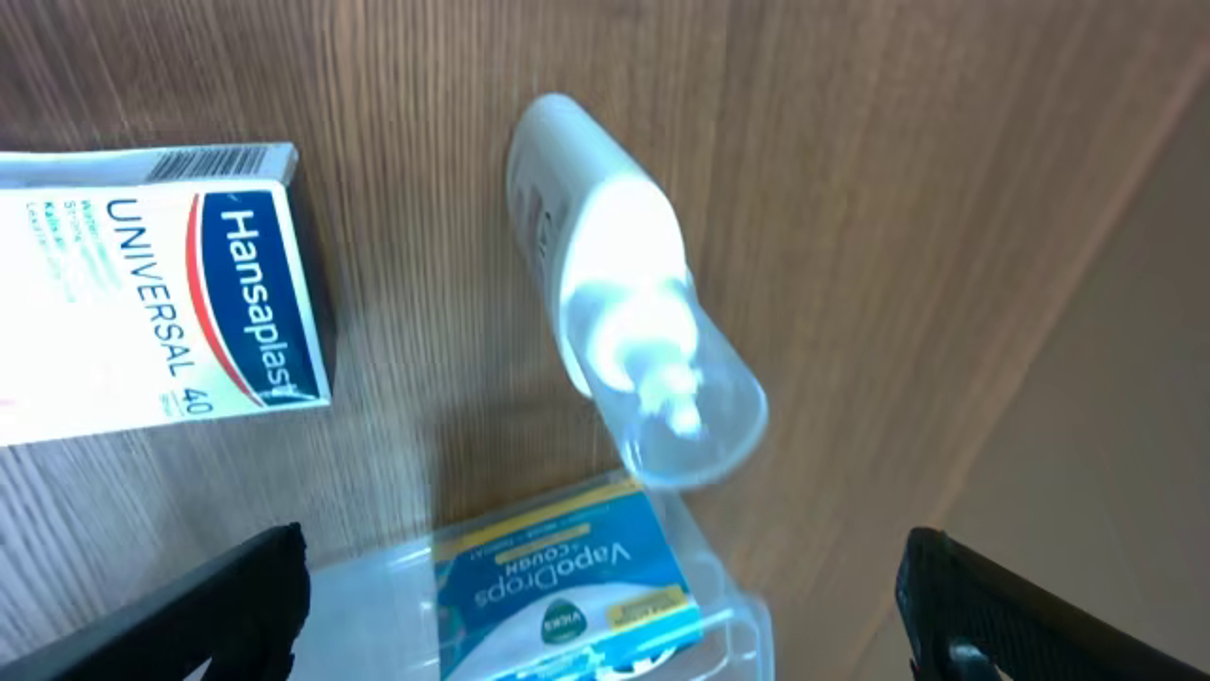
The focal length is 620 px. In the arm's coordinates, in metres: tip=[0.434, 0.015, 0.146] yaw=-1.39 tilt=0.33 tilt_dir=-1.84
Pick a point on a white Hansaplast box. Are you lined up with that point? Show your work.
White Hansaplast box: pixel (157, 320)
Going straight down, the gripper lands at: (472, 195)
Gap right in the picture ≈ -0.096 m
Gap up in the picture ≈ -0.013 m
Picture right, in the arm's axes = (cos(yaw), sin(yaw)) = (cos(-1.39), sin(-1.39)) = (0.180, -0.984)
Picture up, in the arm's axes = (-sin(yaw), cos(yaw)) = (0.984, 0.180)
Move = gap right × picture right + gap up × picture up = -0.096 × (0.180, -0.984) + (-0.013) × (0.984, 0.180) = (-0.030, 0.092) m
Target = tip + move = (0.434, 0.015) + (-0.030, 0.092) = (0.404, 0.107) m
Distance to move = √((-0.030)² + 0.092²) = 0.097 m
Lined up (within 0.02 m)? 0.097 ≥ 0.02, so no
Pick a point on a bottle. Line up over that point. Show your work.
Bottle: pixel (653, 362)
Going straight down, the gripper lands at: (472, 195)
Gap right in the picture ≈ 0.022 m
Gap up in the picture ≈ 0.009 m, after correcting for the viewing angle (in raw pixels, the point is below the landing spot)
Picture right, in the arm's axes = (cos(yaw), sin(yaw)) = (cos(-1.39), sin(-1.39)) = (0.180, -0.984)
Picture up, in the arm's axes = (-sin(yaw), cos(yaw)) = (0.984, 0.180)
Move = gap right × picture right + gap up × picture up = 0.022 × (0.180, -0.984) + 0.009 × (0.984, 0.180) = (0.013, -0.020) m
Target = tip + move = (0.434, 0.015) + (0.013, -0.020) = (0.447, -0.005) m
Distance to move = √(0.013² + (-0.020)²) = 0.024 m
Lined up before the move (within 0.02 m)? 0.024 ≥ 0.02, so no
